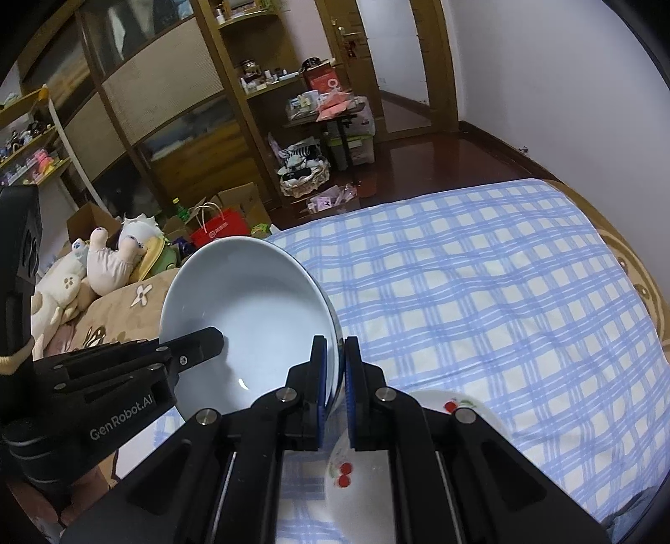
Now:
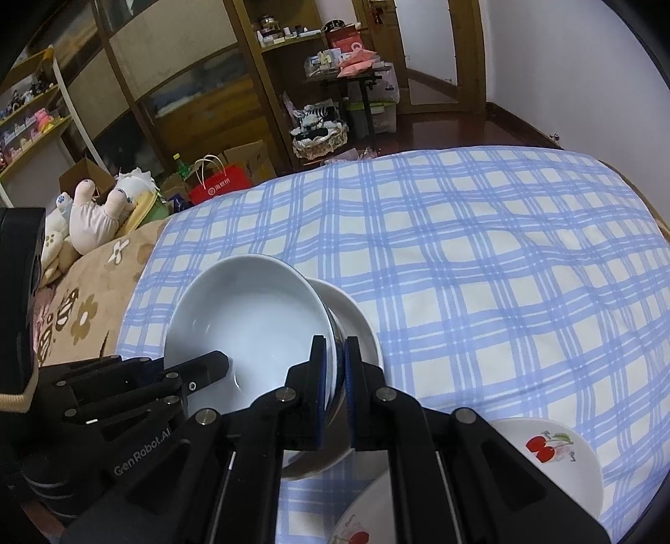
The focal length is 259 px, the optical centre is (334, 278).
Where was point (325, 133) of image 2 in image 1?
[309, 172]
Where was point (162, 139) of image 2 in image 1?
[160, 183]
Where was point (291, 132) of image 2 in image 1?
[278, 172]
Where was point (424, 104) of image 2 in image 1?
[399, 130]
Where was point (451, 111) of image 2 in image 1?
[426, 134]
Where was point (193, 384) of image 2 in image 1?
moved
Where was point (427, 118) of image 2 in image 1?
[403, 144]
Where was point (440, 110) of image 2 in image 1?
[415, 134]
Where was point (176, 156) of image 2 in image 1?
[175, 200]
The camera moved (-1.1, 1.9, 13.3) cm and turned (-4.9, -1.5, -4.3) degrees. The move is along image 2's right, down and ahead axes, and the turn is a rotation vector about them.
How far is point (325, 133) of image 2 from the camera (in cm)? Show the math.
Same point in image 1: (309, 172)
Lens distortion: too large to triangulate
Depth by eye ≈ 106.1 cm
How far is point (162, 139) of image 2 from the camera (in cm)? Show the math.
Same point in image 1: (160, 183)
Lens distortion: too large to triangulate
Depth by eye ≈ 107.7 cm
